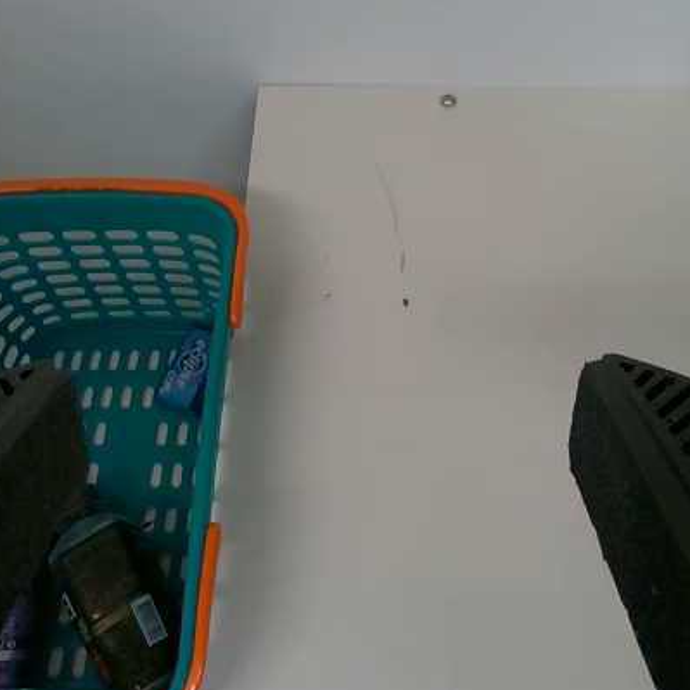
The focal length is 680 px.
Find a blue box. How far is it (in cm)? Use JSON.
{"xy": [185, 365], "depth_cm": 61.2}
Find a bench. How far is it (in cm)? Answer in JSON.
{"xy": [417, 485], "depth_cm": 44.4}
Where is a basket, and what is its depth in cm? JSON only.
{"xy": [49, 187], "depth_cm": 50.5}
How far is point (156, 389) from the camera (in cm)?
60.6
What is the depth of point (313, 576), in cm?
41.8
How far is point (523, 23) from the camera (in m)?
0.552
